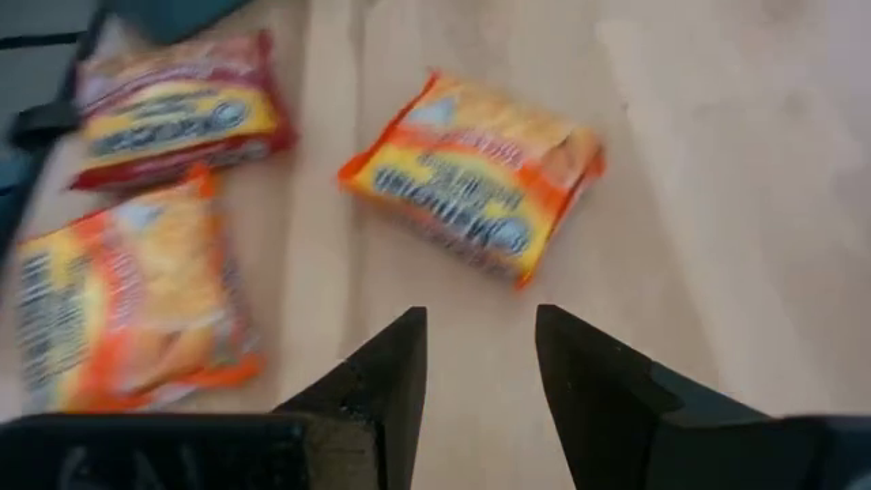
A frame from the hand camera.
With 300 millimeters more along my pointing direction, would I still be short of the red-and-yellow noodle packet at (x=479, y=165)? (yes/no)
No
